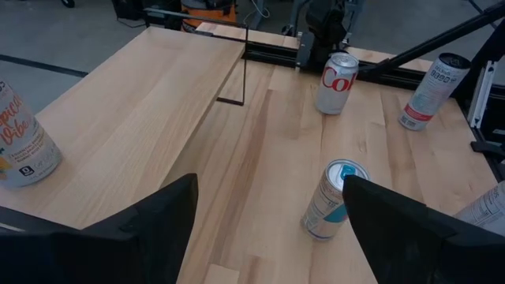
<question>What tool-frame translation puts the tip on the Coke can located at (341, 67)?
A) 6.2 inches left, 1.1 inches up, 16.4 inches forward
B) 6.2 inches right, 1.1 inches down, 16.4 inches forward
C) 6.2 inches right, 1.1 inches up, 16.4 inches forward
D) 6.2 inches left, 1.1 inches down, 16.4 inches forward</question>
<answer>C)</answer>
